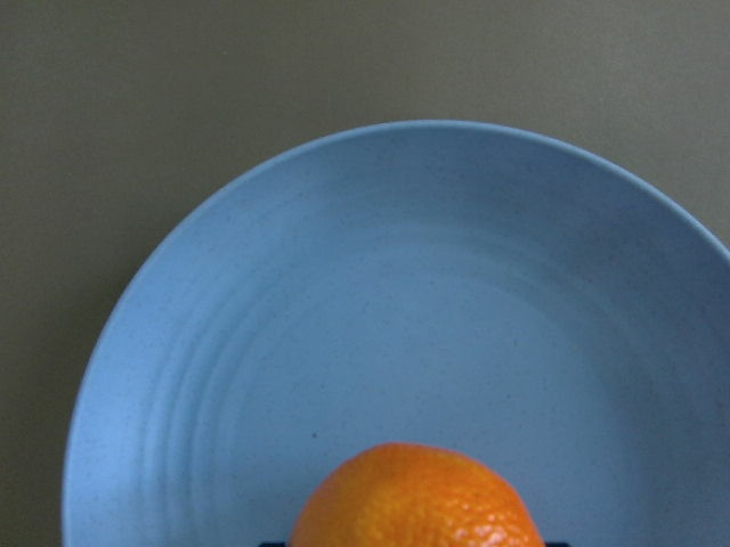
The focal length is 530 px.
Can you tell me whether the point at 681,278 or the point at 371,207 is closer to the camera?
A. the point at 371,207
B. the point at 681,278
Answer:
B.
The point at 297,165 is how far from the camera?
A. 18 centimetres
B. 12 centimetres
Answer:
A.
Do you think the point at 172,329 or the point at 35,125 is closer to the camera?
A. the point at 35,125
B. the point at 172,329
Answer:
B.
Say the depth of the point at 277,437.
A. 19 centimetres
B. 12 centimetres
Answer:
A.
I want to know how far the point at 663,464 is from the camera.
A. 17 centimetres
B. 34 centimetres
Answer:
A.
